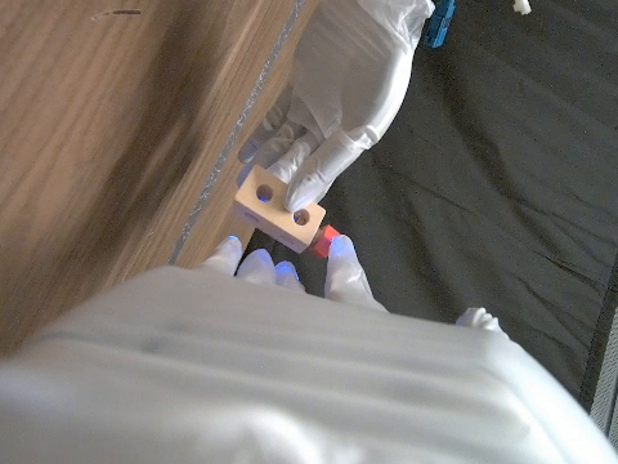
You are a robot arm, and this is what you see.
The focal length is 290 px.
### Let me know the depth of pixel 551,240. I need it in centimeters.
Approx. 63.1 centimeters

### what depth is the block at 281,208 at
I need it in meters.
Approx. 0.211 meters

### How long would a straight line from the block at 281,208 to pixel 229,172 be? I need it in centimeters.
Approx. 24.4 centimeters

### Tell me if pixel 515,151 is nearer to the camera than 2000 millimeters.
Yes

